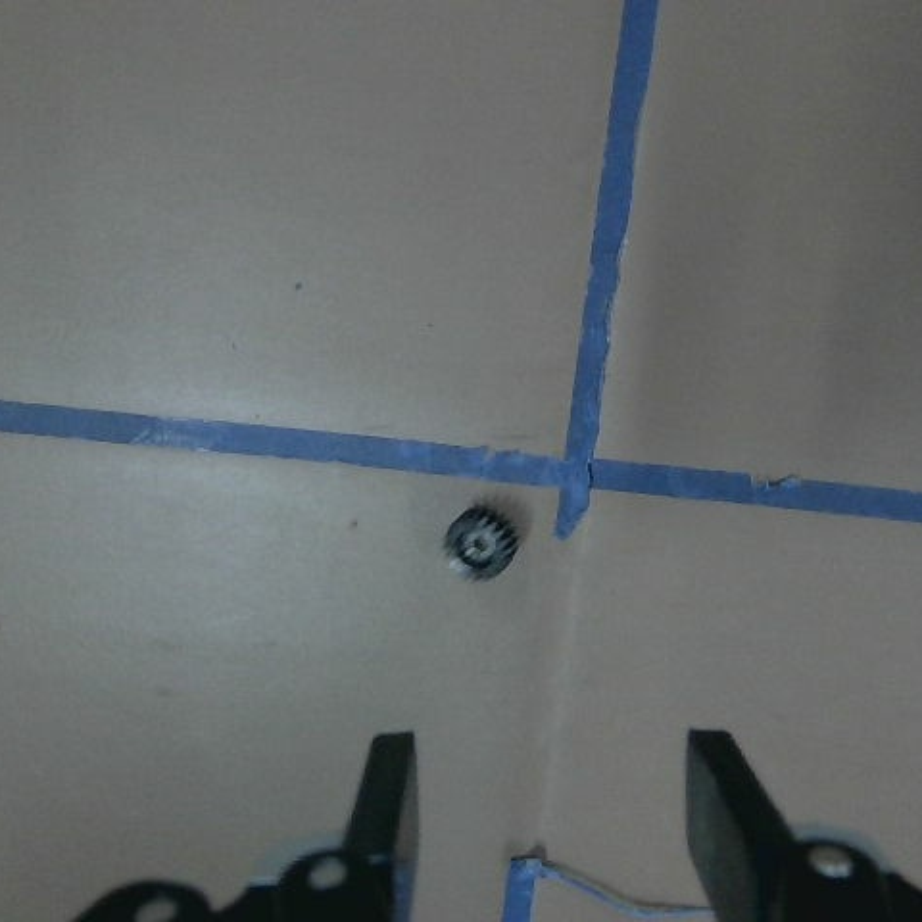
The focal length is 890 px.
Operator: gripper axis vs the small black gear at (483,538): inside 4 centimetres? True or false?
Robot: true
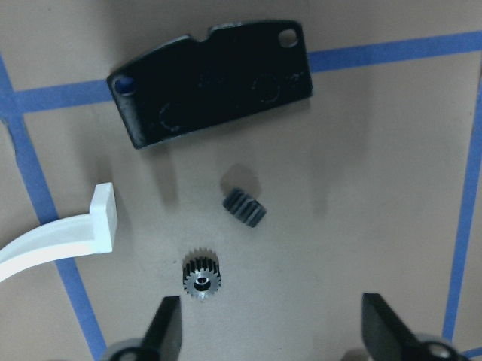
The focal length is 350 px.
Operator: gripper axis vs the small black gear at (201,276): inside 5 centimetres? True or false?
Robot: true
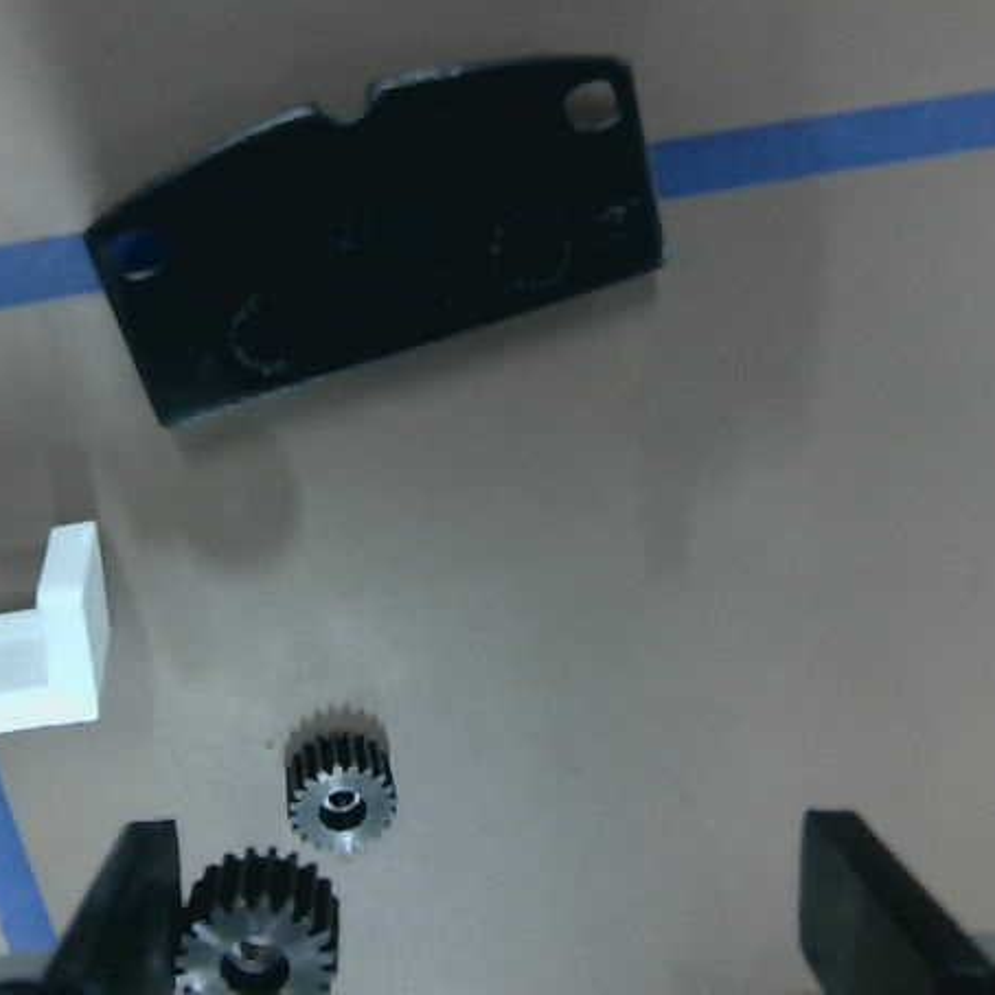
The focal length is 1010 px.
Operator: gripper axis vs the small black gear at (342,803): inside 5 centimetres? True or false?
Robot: true
